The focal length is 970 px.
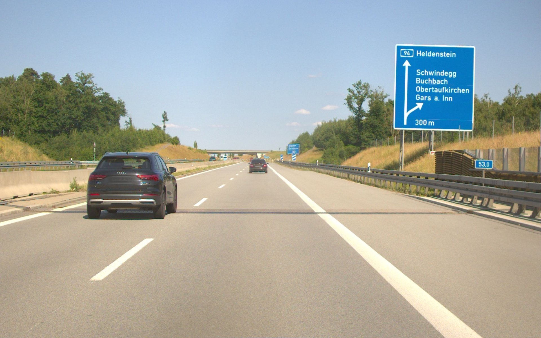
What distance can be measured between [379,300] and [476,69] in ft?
183

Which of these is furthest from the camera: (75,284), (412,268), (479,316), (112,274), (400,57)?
(400,57)

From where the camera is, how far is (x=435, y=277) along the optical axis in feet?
40.5

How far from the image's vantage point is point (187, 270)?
12853mm

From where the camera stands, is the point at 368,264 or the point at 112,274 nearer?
the point at 112,274

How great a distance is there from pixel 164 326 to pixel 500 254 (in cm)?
792

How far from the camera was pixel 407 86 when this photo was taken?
64177 millimetres

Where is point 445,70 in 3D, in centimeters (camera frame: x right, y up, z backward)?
(1171, 630, -6416)

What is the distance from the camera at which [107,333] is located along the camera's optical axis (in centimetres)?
823

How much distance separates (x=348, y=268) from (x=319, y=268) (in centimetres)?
40

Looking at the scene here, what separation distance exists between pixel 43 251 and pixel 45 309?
5751mm

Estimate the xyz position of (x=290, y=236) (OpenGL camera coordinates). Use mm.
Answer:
(418, -1341, -18300)

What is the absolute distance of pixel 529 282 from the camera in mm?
11812

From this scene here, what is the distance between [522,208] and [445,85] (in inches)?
1581

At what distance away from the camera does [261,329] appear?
8.52m

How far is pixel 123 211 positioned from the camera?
20268 millimetres

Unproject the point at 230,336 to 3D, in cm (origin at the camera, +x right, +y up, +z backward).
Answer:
(-32, -142, -809)

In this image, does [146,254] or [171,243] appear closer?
[146,254]

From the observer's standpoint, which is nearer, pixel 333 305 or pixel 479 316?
pixel 479 316

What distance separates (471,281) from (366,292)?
5.51ft

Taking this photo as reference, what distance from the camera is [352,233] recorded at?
1902cm

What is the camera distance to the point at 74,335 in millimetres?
8188

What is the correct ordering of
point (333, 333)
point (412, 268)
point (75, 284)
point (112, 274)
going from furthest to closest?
point (412, 268)
point (112, 274)
point (75, 284)
point (333, 333)
